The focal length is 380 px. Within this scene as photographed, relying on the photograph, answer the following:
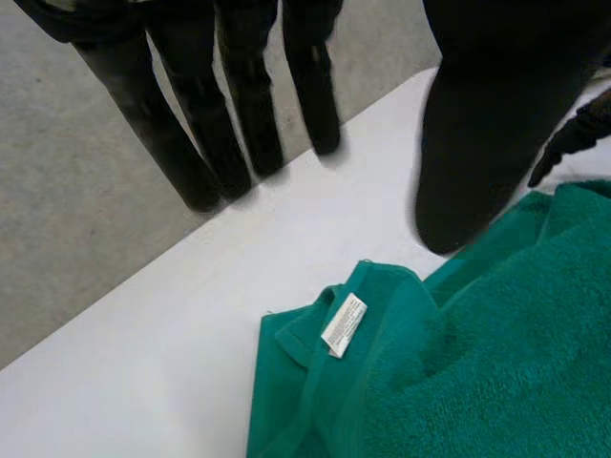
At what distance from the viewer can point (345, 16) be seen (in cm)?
79.9

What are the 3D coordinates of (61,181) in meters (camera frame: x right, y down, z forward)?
(-0.369, -0.076, 0.560)

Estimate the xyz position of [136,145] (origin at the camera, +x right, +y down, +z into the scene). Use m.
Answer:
(-0.277, -0.142, 0.610)

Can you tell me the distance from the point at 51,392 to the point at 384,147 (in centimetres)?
62.5

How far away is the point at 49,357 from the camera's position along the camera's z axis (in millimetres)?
550

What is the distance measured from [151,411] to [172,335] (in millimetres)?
102

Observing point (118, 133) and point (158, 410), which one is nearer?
point (158, 410)

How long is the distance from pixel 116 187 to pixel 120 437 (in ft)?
1.25

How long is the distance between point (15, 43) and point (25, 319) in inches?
15.60

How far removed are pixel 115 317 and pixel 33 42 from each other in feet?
1.31

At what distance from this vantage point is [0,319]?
21.85 inches

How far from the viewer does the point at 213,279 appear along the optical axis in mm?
542

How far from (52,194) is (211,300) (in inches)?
11.71

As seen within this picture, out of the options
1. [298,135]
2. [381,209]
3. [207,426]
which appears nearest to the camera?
[207,426]

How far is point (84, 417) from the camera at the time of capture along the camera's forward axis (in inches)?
16.86

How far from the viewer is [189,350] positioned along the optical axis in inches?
17.45

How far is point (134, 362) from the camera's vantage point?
467 millimetres

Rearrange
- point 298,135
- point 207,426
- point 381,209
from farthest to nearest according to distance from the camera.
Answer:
point 298,135 → point 381,209 → point 207,426

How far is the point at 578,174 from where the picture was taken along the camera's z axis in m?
0.42

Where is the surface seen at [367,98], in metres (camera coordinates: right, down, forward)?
(0.145, -0.319, 0.893)

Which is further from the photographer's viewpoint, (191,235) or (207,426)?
(191,235)

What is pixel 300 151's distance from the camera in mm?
810

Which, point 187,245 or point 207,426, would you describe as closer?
point 207,426
